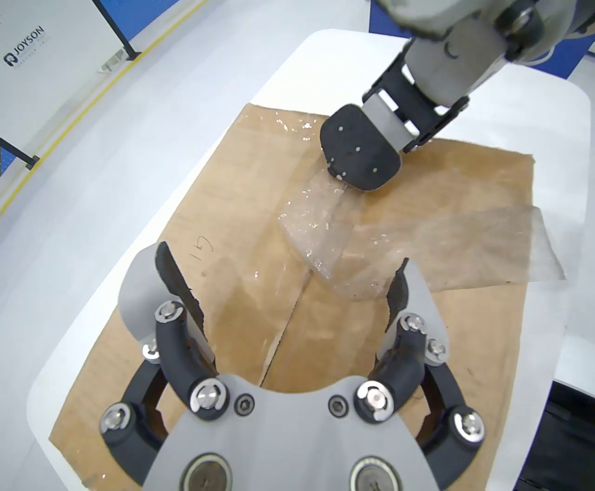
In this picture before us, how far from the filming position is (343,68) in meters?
0.451

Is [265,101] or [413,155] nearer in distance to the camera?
[413,155]

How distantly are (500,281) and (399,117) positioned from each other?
0.369 feet

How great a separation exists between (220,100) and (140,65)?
1.242 meters

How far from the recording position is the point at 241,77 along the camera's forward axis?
158.6 centimetres

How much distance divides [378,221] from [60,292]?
1.744 m

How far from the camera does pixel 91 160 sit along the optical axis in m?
1.562

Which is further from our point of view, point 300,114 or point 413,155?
point 300,114

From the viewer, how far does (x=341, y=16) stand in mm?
1682

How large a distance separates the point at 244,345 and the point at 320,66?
1.880ft

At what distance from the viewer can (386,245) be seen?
0.450 ft

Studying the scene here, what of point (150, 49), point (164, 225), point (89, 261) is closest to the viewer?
point (164, 225)

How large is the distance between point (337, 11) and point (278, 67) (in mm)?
834

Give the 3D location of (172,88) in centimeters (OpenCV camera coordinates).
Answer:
(-93.2, -129.9, 170.2)

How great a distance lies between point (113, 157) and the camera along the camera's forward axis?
152.4cm

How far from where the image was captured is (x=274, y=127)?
0.194 m

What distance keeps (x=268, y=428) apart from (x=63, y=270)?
5.870 feet

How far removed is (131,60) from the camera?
6.740ft

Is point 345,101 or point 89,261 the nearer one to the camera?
point 345,101

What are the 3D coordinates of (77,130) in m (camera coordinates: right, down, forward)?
(-1.796, -1.026, 1.756)

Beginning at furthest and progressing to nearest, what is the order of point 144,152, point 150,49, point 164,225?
point 150,49 → point 144,152 → point 164,225

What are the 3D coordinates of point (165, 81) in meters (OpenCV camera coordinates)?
(-1.027, -1.405, 1.759)

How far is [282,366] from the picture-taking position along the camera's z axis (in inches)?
4.97
